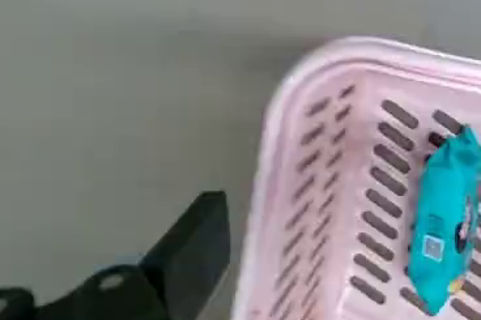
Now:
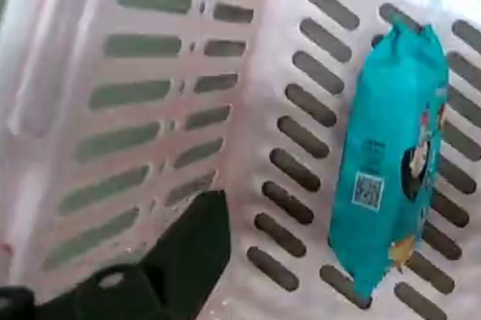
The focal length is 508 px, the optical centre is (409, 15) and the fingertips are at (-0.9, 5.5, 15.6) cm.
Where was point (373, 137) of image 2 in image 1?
[435, 213]
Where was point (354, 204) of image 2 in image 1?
[424, 256]
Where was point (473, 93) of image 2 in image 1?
out of view
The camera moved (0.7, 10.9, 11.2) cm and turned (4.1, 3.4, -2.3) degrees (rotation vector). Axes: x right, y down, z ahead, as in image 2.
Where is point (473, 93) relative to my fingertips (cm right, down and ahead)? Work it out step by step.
In image 1: out of view, so can't triangulate
Estimated depth ≈ 27.7 cm
Right of the camera = (x − centre x) × depth ÷ focal length = (473 − 409) × 27.7 ÷ 508 = 3.5 cm
Down from the camera = (y − centre y) × depth ÷ focal length = (93 − 15) × 27.7 ÷ 508 = 4.3 cm
Offset = (right, down, depth) − fingertips = (3.5, 4.3, 27.7) − (-0.9, 5.5, 15.6) = (4.4, -1.2, 12.1) cm
Between the fingers? no
